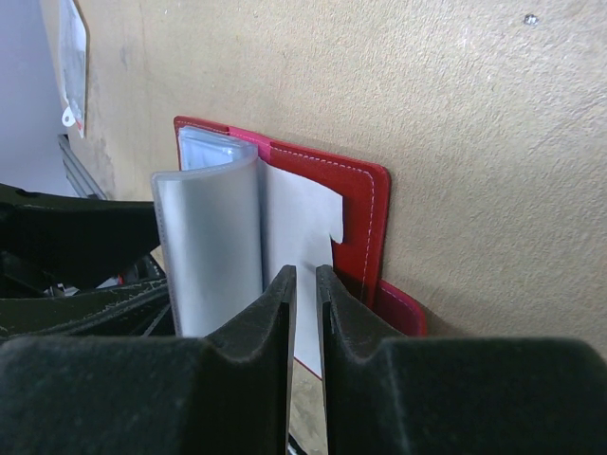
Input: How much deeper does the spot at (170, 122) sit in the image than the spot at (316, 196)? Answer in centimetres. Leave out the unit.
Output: 10.9
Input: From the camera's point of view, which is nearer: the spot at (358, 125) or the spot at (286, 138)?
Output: spot at (358, 125)
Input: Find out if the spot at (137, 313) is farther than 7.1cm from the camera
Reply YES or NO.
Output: YES
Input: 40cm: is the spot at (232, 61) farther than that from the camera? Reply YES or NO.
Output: NO
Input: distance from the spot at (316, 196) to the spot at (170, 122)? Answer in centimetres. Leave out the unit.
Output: 15.8
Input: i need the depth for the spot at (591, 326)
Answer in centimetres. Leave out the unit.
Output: 8.6
